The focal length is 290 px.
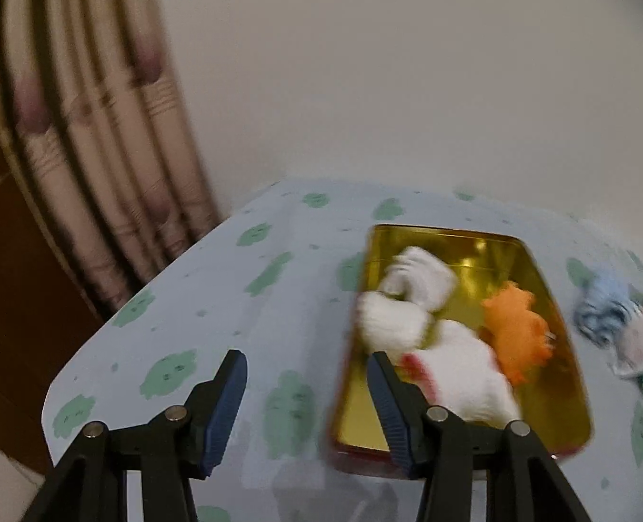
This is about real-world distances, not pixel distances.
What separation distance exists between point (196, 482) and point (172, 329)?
0.555ft

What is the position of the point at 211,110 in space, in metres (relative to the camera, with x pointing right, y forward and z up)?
(-0.250, 0.584, 0.354)

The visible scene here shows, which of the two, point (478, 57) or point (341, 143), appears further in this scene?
point (341, 143)

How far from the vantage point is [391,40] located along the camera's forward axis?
0.363 meters

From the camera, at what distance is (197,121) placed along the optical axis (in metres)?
0.619

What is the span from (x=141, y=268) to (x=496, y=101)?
809 mm

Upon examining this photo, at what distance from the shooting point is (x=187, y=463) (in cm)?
5.6

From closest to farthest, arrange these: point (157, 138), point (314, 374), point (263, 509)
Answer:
point (263, 509), point (314, 374), point (157, 138)

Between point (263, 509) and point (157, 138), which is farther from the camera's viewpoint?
point (157, 138)

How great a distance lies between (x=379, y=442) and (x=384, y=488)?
0.035 m

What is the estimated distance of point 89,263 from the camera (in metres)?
0.488

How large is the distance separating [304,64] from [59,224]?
57.7cm

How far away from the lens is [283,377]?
0.227 m

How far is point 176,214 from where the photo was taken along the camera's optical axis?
681 mm

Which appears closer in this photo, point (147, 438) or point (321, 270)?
point (147, 438)

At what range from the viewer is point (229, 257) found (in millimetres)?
384

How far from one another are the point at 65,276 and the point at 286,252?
48.5 cm

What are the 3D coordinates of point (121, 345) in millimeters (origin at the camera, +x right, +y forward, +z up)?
(-219, 258, -91)

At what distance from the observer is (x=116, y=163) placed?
51.1 centimetres

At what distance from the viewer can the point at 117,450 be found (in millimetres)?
54

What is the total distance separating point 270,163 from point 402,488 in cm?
61.8

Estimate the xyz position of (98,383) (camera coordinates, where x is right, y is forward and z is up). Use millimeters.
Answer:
(-225, 215, -122)

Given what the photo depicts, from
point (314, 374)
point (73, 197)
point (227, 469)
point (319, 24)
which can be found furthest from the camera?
point (73, 197)
